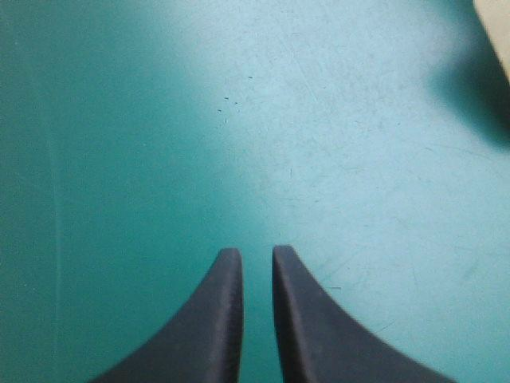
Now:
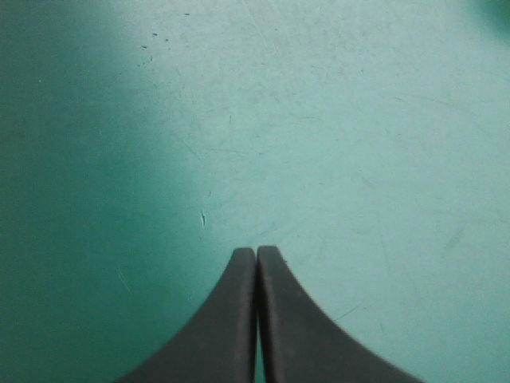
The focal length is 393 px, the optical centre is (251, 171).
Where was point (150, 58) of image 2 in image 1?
[224, 120]
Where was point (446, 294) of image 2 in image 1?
[462, 312]
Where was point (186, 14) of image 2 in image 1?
[250, 78]
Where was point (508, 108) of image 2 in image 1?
out of view
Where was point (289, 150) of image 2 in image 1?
[339, 197]
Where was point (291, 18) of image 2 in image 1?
[337, 76]
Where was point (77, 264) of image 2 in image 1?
[191, 290]
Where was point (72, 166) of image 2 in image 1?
[177, 215]
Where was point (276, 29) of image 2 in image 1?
[324, 87]
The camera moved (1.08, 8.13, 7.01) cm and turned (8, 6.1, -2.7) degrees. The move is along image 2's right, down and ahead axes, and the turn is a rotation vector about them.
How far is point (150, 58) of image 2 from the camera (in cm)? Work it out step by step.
Match in image 1: (224, 120)
Lens distortion: small
Without the rotation = (224, 120) rotated by (-8, -6.1, 2.7) degrees = (183, 173)
Shift in y = 173 - 58 = 115 px
Pixels from centre = 173 - 171 = 2 px
Depth = (focal length · move down - pixels from centre · move ahead) / shift = (393 · 8.13 - 2 · 7.01) / 115 = (3195.09 - 14.02) / 115 = 3181.07 / 115 = 27.7 cm
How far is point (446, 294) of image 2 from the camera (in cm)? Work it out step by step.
Match in image 1: (462, 312)
Lens distortion: small
Without the rotation = (462, 312) rotated by (-8, -6.1, 2.7) degrees = (414, 378)
Shift in y = 378 - 294 = 84 px
Pixels from centre = 378 - 171 = 207 px
Depth = (focal length · move down - pixels from centre · move ahead) / shift = (393 · 8.13 - 207 · 7.01) / 84 = (3195.09 - 1451.07) / 84 = 1744.02 / 84 = 20.8 cm
